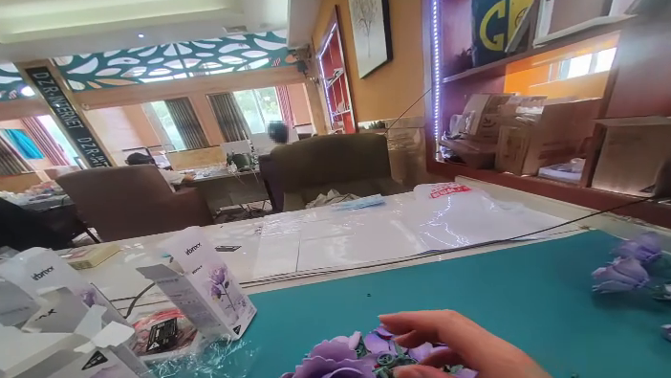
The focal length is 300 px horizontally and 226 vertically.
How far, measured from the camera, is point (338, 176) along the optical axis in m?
1.95

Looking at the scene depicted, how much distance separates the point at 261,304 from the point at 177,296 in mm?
184

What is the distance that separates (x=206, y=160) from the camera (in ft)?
26.17

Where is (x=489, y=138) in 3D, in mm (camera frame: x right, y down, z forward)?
(584, -244, 1226)

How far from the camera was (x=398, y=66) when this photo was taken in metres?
2.22

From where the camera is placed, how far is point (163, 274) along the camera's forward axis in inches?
15.46

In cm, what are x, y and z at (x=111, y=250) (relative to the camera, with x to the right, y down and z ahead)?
(-86.4, 31.1, 112.7)

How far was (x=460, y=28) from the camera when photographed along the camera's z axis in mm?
1434

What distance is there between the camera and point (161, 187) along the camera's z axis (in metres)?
3.11

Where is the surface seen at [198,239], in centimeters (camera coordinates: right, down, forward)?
(-20.9, 10.3, 45.1)

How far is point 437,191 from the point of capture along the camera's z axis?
3.755ft

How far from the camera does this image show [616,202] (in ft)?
2.29

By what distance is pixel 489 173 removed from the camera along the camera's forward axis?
1164 millimetres

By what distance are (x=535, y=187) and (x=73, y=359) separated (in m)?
1.16

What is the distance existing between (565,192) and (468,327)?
0.90 m
